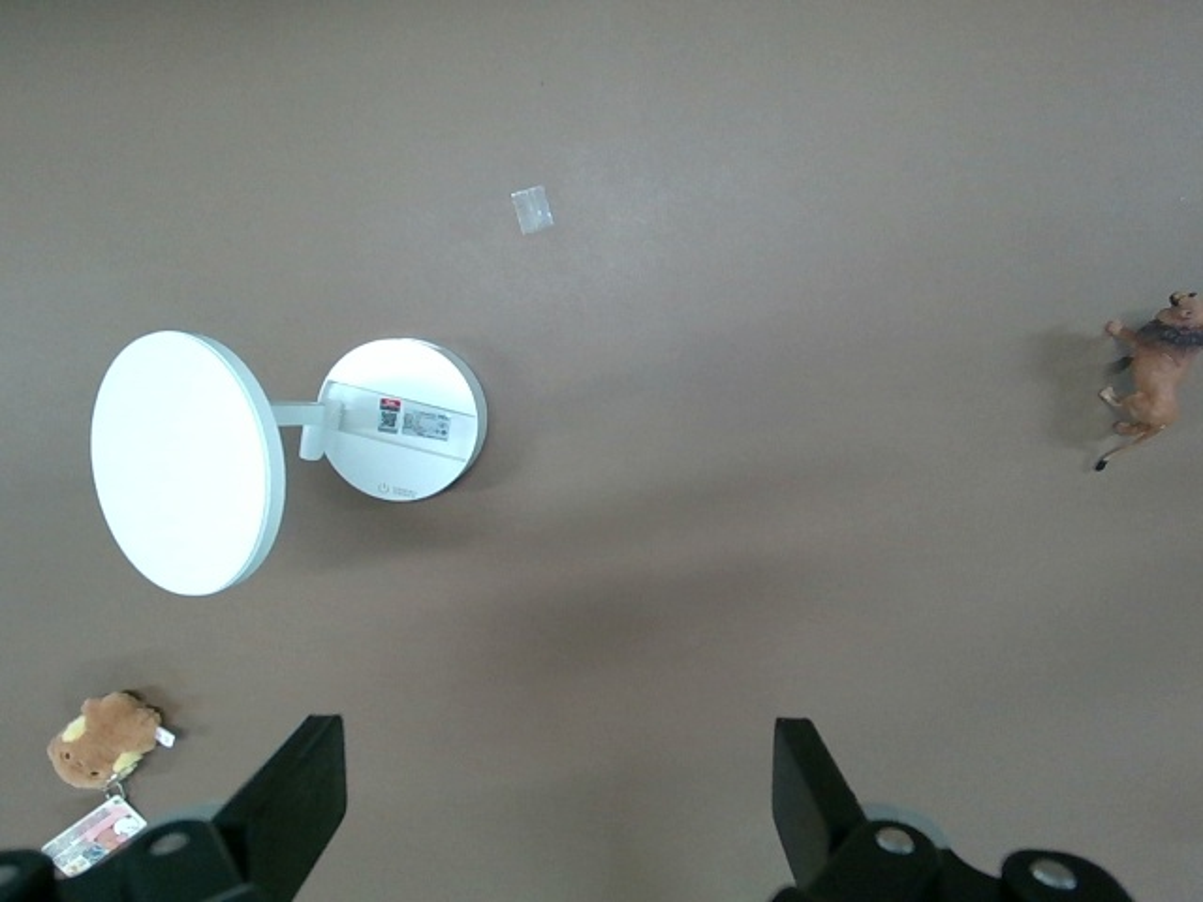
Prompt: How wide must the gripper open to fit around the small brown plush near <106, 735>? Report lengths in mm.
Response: 84 millimeters wide.

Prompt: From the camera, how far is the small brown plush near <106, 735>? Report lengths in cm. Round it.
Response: About 57 centimeters from the camera.

